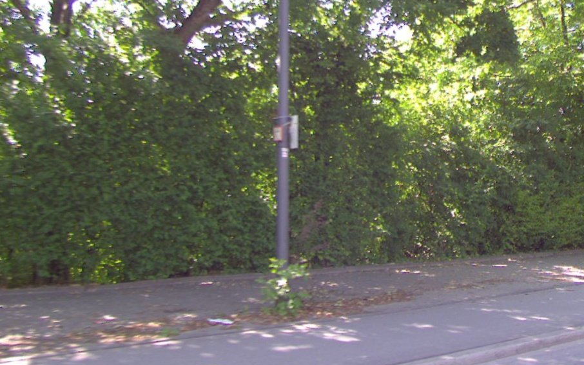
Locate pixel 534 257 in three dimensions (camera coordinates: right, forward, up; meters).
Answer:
(6.28, 16.09, -1.88)

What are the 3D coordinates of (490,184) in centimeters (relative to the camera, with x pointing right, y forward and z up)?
(529, 1667, -4)

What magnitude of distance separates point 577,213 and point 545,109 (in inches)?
119

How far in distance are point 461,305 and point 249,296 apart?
305 centimetres

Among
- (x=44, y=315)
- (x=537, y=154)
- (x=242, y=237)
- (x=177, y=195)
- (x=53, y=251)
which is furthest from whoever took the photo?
(x=537, y=154)

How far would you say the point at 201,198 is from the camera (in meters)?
11.7

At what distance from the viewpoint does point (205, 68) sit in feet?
34.3

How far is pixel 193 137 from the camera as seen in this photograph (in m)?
11.0

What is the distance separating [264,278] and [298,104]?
15.8 feet

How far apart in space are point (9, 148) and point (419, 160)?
9.17m

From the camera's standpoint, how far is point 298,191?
12735 mm

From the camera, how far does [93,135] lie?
9.83m

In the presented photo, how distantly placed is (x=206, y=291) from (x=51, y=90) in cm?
363

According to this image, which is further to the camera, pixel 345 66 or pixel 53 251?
pixel 345 66

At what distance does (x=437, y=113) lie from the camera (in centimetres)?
1642

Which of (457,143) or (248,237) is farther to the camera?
(457,143)

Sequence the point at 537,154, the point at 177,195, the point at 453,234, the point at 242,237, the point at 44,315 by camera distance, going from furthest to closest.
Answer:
the point at 537,154, the point at 453,234, the point at 242,237, the point at 177,195, the point at 44,315

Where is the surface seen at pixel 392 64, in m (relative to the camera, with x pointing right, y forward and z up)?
(2.10, 13.17, 2.34)

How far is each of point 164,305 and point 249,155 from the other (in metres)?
3.85

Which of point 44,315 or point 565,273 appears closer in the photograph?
point 44,315

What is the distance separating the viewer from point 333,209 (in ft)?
40.7

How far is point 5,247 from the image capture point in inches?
378

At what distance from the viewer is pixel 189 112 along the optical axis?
11.0 meters
